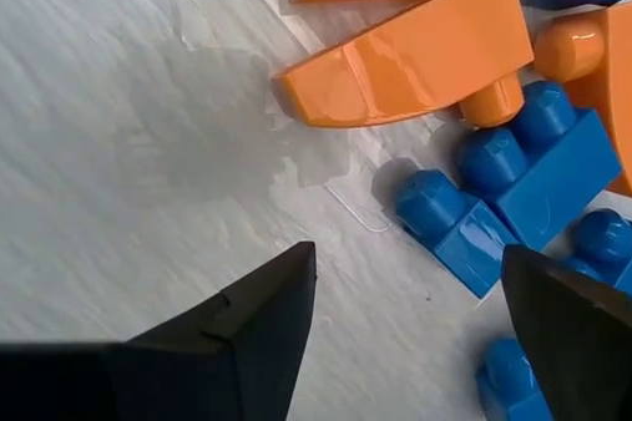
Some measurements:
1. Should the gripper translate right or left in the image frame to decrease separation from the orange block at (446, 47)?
Right.
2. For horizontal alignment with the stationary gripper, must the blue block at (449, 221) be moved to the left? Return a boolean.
True
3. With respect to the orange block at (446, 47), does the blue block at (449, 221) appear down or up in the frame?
Down.
